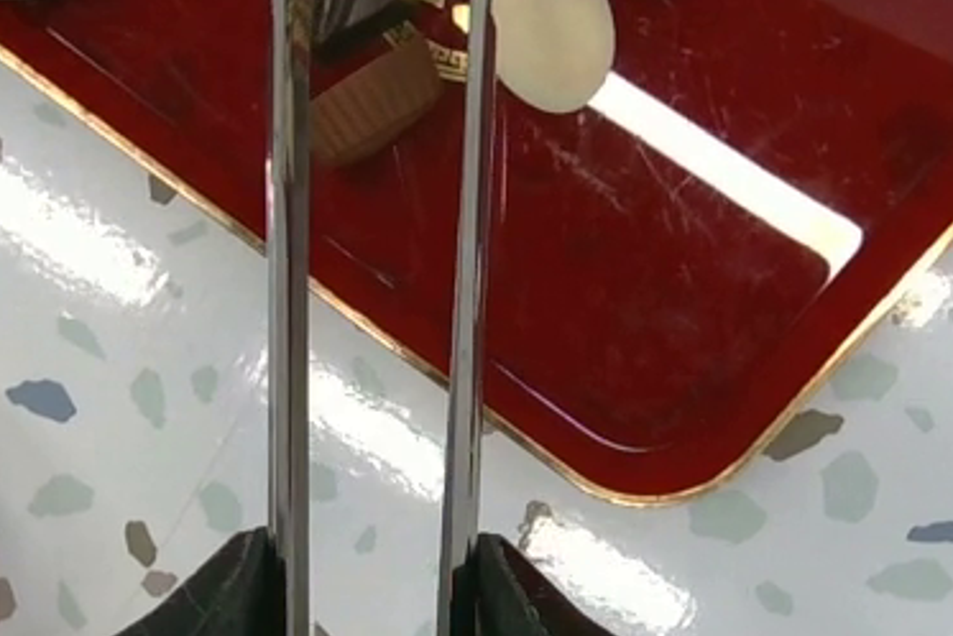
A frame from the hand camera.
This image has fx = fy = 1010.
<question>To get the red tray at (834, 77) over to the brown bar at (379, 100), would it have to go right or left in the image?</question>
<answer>left</answer>
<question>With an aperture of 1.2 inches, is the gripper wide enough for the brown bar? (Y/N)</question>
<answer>Y</answer>
